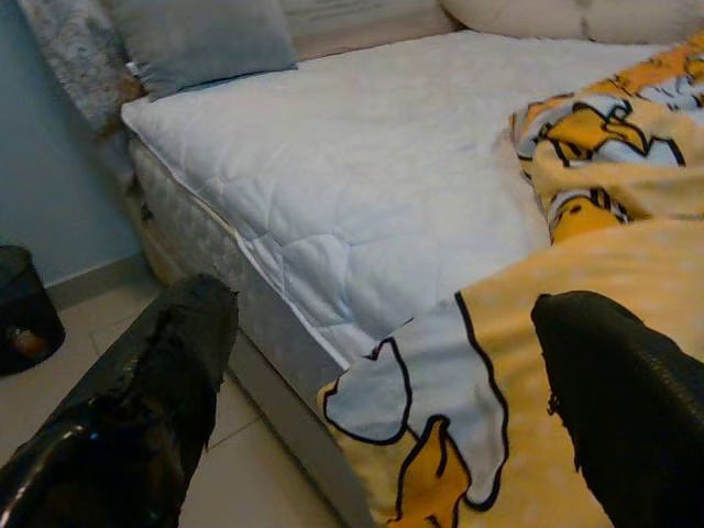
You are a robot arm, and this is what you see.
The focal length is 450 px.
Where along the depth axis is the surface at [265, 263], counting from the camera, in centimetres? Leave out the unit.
59.2
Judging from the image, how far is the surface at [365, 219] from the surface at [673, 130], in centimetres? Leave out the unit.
31.7
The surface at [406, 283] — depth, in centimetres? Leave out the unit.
42.3
